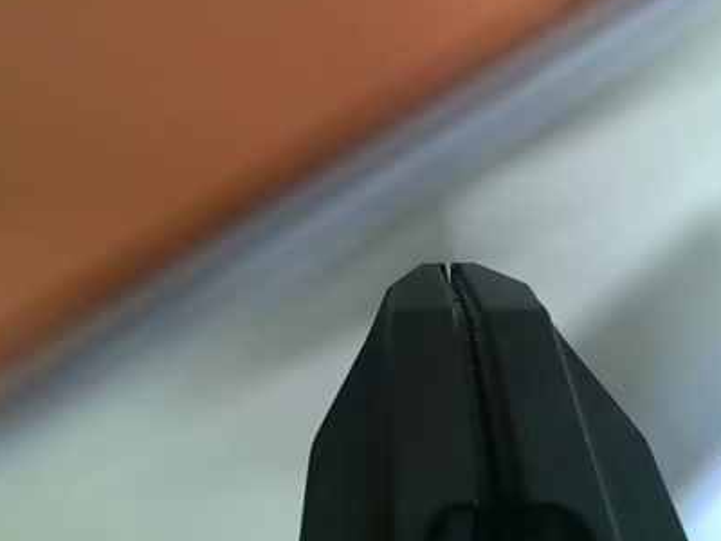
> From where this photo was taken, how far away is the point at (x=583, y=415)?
6.6 cm
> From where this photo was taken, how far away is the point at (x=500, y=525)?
6.2 cm
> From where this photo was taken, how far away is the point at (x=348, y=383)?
7.4 cm
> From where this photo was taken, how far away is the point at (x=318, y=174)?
9.1 cm
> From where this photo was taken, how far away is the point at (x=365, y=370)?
7.4 cm
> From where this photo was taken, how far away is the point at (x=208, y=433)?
9.9 cm
